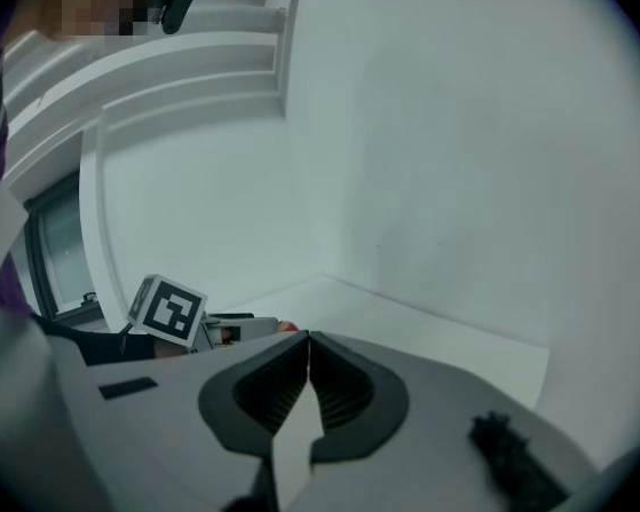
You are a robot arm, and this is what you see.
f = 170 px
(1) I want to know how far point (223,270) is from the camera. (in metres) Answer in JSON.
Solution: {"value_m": 0.671}
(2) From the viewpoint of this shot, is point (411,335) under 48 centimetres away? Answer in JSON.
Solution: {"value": true}
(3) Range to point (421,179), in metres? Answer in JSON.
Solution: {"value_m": 0.297}
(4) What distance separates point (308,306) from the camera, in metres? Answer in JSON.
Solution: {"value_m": 0.551}
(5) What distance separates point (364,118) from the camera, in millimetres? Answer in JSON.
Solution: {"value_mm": 353}
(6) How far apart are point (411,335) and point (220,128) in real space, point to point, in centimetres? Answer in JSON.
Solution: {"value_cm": 101.6}
